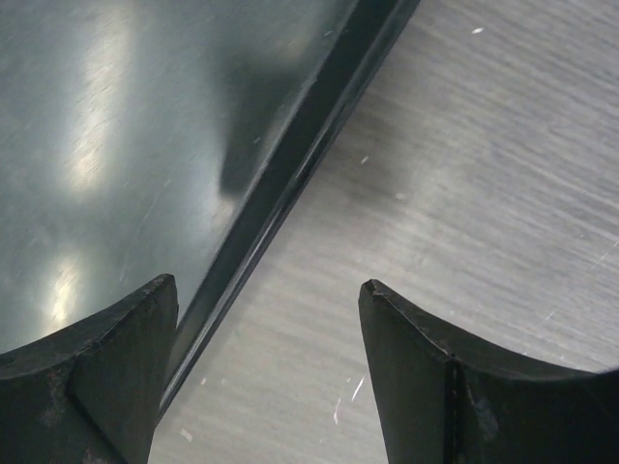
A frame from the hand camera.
<question>Compare pixel (525,344) with pixel (440,153): which one is closer to the camera?</question>
<answer>Pixel (440,153).</answer>
<question>Give the 3D distance separating pixel (555,252) and pixel (525,344). [inches] A rough figure will do.</question>
<answer>Roughly 2 inches.</answer>
<question>camera distance: pixel (531,352) less than pixel (42,132)?</question>
<answer>No.</answer>
<question>Find the real distance, not the image one, between pixel (518,182) and pixel (298,396). [inches] A rough figure will do.</question>
<answer>Roughly 6 inches.</answer>
